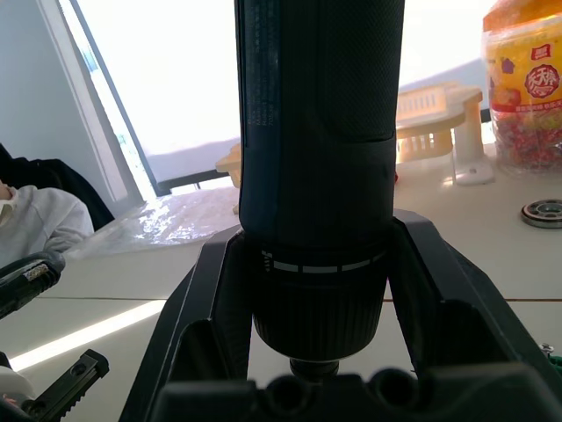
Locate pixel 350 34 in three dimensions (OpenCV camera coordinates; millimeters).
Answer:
(13, -34, 65)

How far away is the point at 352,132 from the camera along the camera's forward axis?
7.1cm

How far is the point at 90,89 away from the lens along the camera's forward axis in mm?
1046

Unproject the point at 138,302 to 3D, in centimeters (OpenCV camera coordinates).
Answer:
(-18.0, 11.0, 42.4)

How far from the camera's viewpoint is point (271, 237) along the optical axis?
3.11 inches

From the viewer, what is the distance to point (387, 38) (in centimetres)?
6.8

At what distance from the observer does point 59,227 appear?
0.872 metres

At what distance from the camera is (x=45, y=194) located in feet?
2.850

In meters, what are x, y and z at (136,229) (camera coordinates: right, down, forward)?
(-0.303, 0.032, 0.706)

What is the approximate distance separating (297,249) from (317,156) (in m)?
0.021

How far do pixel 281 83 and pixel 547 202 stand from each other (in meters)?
0.397

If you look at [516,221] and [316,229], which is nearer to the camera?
[316,229]

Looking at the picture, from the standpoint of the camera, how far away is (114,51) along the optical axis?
0.992m

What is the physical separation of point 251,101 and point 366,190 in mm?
31

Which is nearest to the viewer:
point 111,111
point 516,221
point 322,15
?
point 322,15

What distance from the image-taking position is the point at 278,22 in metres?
0.064

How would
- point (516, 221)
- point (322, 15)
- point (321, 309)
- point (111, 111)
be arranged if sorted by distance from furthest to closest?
point (111, 111) > point (516, 221) > point (321, 309) > point (322, 15)

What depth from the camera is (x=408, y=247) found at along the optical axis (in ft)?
0.245

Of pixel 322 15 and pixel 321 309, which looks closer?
pixel 322 15

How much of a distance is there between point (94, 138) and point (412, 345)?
1.254 meters

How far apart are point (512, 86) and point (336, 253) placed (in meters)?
0.435

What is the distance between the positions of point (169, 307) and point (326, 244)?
0.035 metres
